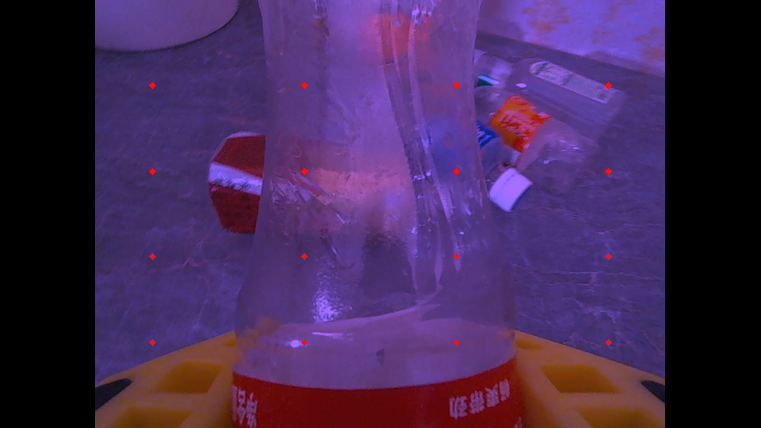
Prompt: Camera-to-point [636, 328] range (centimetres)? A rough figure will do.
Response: about 25 cm

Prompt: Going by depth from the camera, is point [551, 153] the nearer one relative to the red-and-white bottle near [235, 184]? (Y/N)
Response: N

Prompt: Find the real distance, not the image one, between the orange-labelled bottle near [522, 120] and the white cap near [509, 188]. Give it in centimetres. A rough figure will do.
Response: about 7 cm

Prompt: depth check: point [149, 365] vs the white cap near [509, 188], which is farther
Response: the white cap near [509, 188]

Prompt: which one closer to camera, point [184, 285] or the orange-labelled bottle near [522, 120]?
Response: point [184, 285]

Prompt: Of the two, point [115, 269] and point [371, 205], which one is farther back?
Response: point [115, 269]

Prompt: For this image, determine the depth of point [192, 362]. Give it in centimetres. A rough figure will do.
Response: about 7 cm

